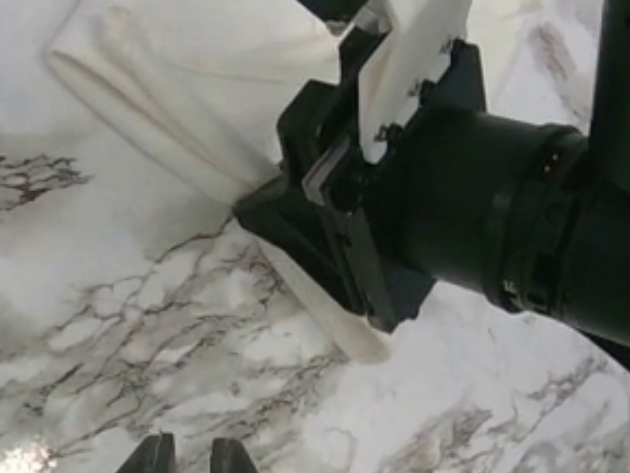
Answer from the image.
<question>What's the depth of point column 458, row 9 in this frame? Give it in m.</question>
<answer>0.27m or so.</answer>
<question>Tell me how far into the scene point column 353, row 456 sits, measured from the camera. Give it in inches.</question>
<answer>17in, roughly.</answer>
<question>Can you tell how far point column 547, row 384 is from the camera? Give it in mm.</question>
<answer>The camera is 577mm from point column 547, row 384.</answer>
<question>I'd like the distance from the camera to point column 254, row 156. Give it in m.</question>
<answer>Close to 0.39m.</answer>
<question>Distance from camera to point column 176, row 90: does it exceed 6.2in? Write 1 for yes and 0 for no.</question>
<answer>1</answer>
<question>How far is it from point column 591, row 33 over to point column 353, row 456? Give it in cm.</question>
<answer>Around 34cm, point to point.</answer>
